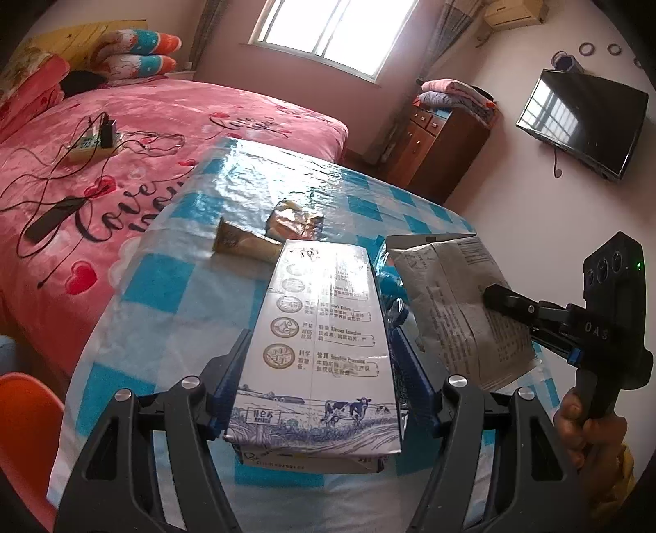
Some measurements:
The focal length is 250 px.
What's the distance to the surface at 520,191 from the camera position? (Unit: inches) Just the number.
=> 34.6
Camera distance of the surface at 458,319? (Unit: inches) Just the number.
=> 5.9
Tell me the distance between the surface at 398,219 and the surface at 240,96. (Unit: inches) Just the number.
=> 53.4
Tell me the distance from the viewpoint to the surface at 240,96. (Unit: inches) Just the number.
=> 46.3
Which one's nearer, the surface at 279,60 or the surface at 348,255?
=> surface at 348,255
I'd like to know the distance between the surface at 279,60 and the surface at 520,191. (Unit: inches) Just the number.
=> 95.0
How much is the distance from the surface at 458,319 to the surface at 348,255? (Unit: inches) Just the number.
=> 3.5
